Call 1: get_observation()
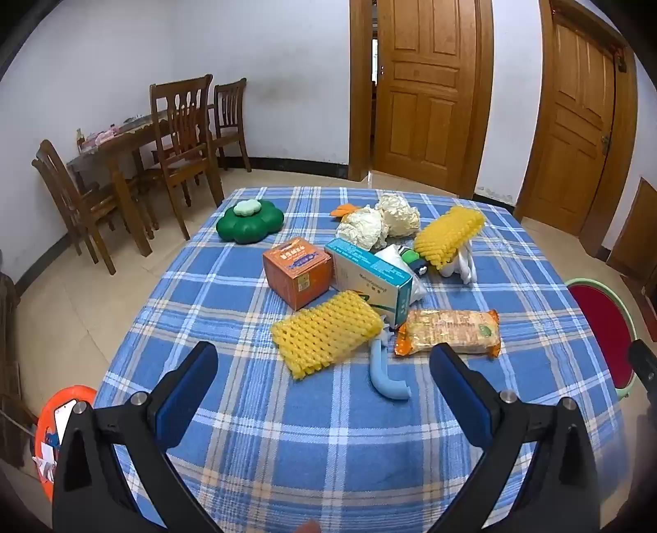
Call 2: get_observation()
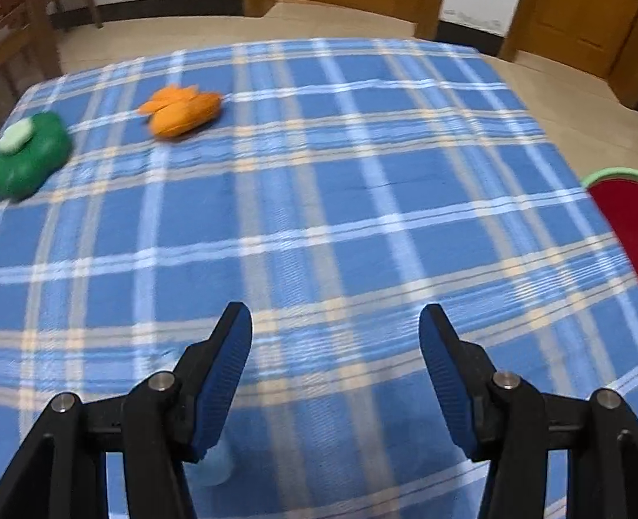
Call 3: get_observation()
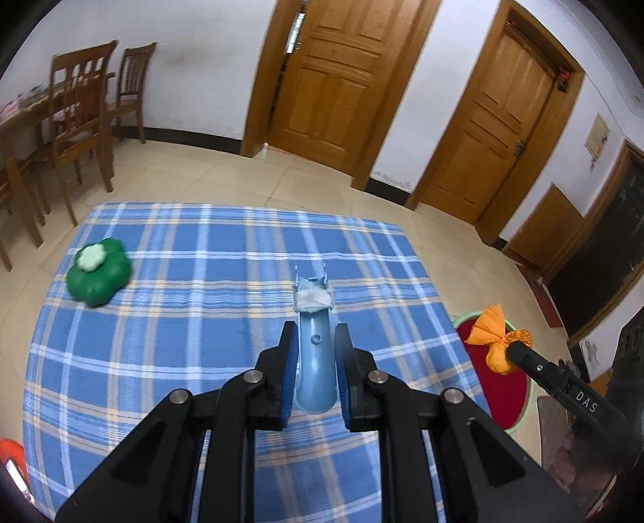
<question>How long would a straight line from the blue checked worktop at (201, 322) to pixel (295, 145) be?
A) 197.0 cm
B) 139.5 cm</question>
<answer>A</answer>
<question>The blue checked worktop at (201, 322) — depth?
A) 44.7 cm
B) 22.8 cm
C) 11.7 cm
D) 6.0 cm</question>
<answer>B</answer>
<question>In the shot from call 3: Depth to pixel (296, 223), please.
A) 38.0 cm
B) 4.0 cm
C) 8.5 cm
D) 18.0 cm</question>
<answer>A</answer>
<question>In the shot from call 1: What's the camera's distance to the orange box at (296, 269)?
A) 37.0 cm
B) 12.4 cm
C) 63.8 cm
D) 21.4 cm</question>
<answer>D</answer>
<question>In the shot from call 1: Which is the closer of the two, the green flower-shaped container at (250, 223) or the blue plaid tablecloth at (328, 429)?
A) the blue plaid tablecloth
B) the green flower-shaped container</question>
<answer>A</answer>
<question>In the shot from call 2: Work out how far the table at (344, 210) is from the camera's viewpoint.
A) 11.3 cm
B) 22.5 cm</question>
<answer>B</answer>
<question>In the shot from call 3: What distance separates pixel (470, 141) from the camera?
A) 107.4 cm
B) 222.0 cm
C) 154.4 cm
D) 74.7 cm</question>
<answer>C</answer>
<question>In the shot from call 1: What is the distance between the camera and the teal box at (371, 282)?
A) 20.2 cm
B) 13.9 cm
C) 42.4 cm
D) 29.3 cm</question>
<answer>A</answer>
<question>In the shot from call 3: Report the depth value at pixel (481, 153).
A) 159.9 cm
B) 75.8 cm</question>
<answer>A</answer>
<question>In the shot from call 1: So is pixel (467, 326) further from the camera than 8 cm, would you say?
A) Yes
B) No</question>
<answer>A</answer>
